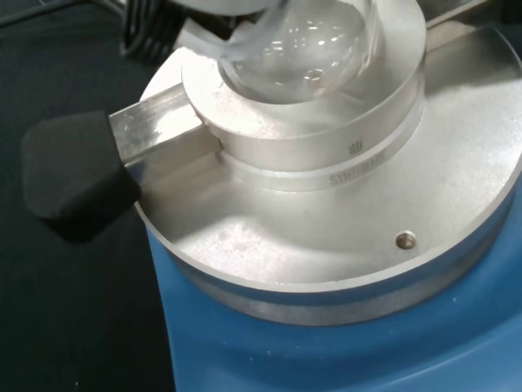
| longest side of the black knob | 1.7 inches. |
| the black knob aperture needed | 1.2 inches. |
